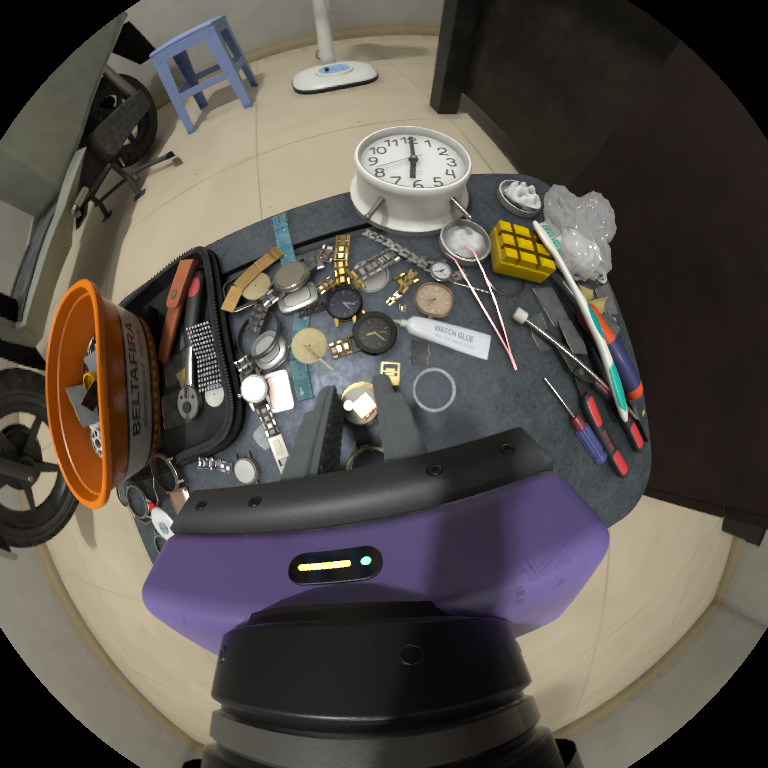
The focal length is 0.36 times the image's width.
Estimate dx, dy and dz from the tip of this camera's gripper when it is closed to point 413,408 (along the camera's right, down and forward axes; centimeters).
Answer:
(4.0, 1.0, 2.3)

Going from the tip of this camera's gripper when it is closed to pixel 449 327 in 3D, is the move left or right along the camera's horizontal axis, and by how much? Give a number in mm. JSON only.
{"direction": "right", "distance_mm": 69}

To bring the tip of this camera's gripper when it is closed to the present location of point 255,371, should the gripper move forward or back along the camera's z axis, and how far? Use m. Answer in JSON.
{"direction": "forward", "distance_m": 0.026}

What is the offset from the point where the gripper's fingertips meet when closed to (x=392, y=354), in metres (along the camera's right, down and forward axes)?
(0.025, -0.031, 0.027)

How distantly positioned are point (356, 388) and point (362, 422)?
0.02 m

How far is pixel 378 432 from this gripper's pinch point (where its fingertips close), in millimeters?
38

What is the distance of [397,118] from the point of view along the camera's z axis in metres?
0.55

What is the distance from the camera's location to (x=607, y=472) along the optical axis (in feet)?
0.66

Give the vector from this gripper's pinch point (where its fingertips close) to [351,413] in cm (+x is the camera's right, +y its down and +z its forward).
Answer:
(-0.4, 1.2, 0.2)

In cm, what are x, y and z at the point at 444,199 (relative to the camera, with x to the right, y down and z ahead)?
(4.9, -14.9, 18.3)

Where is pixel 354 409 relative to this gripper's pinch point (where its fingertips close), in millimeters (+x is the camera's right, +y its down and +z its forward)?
(-2, 9, 2)

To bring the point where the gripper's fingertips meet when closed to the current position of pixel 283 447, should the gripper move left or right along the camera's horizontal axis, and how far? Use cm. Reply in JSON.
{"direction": "left", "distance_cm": 6.1}

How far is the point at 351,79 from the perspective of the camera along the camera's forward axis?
21.46 inches

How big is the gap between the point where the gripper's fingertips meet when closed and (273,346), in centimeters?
7.8

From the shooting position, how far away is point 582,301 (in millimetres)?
181

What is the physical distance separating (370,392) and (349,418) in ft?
0.08

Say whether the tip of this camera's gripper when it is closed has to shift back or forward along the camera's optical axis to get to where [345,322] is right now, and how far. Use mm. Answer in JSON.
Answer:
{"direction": "forward", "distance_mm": 29}

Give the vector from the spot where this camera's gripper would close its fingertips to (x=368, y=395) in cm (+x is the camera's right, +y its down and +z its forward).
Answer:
(0.7, 0.0, 0.3)

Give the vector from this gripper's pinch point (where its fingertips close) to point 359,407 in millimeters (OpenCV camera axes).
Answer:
(1, 8, 2)

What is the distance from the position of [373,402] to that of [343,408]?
21mm
